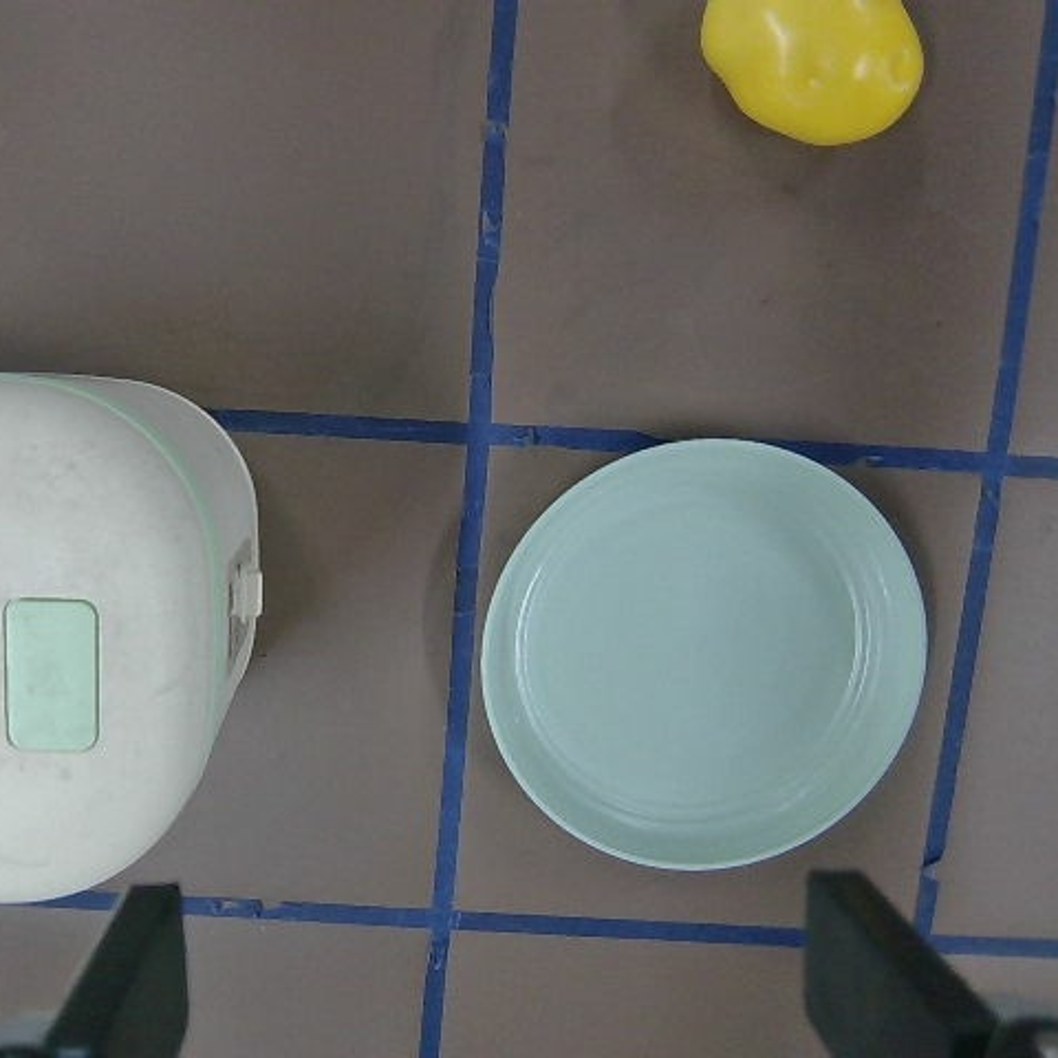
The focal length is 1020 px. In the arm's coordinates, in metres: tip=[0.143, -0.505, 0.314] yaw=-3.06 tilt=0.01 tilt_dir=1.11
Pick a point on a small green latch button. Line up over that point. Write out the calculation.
Small green latch button: at (51, 633)
Going straight down, the gripper lands at: (444, 583)
Offset right in the image ~ -0.116 m
Offset up in the image ~ 0.018 m (as if seen from straight overhead; perspective puts the point's pixel below the landing spot)
Image right, in the arm's axes = (cos(yaw), sin(yaw)) = (cos(-3.06), sin(-3.06)) = (-0.997, -0.082)
Image up, in the arm's axes = (-sin(yaw), cos(yaw)) = (0.082, -0.997)
Move = offset right * image right + offset up * image up = -0.116 * (-0.997, -0.082) + 0.018 * (0.082, -0.997) = (0.117, -0.008) m
New position = tip + move = (0.143, -0.505) + (0.117, -0.008) = (0.260, -0.513) m
Length of the move = sqrt(0.117**2 + (-0.008)**2) = 0.117 m
Lined up to begin with (within 0.02 m)? 0.117 >= 0.02, so no
